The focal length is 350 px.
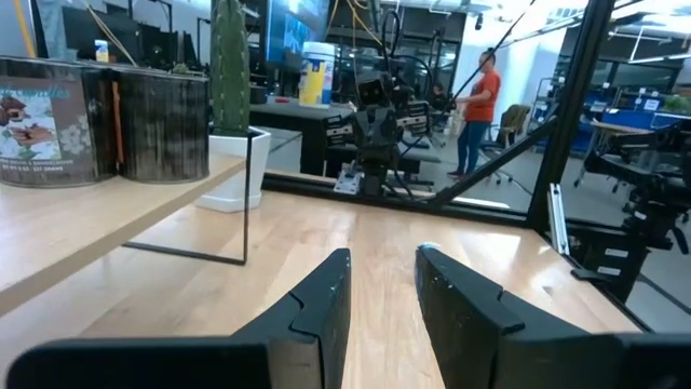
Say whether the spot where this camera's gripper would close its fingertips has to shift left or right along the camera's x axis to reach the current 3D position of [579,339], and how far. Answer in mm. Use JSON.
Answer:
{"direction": "right", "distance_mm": 17}

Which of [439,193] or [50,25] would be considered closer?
[439,193]

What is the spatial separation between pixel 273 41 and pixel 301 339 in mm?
1112

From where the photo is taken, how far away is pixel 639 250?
2.404ft

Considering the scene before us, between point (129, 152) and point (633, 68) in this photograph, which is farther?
point (633, 68)

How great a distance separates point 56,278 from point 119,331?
18.8 centimetres

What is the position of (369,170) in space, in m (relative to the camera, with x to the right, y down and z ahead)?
(0.047, -0.061, 0.766)

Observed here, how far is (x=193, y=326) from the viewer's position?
13.58 inches

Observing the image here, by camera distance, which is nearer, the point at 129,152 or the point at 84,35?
the point at 129,152

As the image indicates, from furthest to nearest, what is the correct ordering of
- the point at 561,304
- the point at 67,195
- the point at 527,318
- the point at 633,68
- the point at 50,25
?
the point at 633,68 → the point at 50,25 → the point at 561,304 → the point at 67,195 → the point at 527,318

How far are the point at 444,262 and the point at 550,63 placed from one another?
5.72 metres

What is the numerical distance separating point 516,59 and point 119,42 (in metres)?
4.92

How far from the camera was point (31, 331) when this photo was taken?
12.39 inches

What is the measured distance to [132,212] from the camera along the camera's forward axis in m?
0.24

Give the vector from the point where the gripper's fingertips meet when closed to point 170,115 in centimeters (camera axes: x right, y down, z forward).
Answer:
(-15.5, -8.6, 17.2)

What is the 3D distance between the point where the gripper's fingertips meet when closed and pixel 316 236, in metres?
0.48

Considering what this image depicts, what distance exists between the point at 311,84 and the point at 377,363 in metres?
1.05

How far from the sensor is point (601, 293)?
516mm

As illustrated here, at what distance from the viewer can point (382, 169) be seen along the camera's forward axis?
0.76m

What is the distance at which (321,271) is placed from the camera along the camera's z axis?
87 mm

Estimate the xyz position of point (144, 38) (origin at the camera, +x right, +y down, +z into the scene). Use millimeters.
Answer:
(-2371, -1855, 4022)

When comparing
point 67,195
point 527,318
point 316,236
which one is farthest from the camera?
point 316,236

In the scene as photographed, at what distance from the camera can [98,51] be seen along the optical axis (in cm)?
360.5

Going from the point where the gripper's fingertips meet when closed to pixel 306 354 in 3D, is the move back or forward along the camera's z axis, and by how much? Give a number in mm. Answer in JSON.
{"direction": "back", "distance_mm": 61}

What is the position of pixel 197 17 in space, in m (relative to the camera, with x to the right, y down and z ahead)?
(-2.087, -2.488, 4.787)

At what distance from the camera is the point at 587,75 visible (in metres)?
0.65

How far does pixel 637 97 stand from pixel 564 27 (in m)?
1.36
